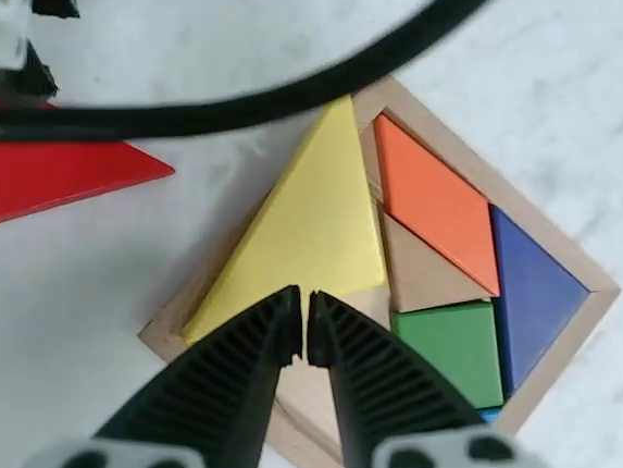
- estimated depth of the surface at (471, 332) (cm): 17.7
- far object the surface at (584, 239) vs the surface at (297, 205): surface at (584, 239)
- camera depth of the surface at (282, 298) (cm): 12.6
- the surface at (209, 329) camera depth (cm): 15.9
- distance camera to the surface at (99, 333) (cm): 16.7
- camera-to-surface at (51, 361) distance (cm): 16.5
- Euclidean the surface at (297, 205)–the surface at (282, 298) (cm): 4.6
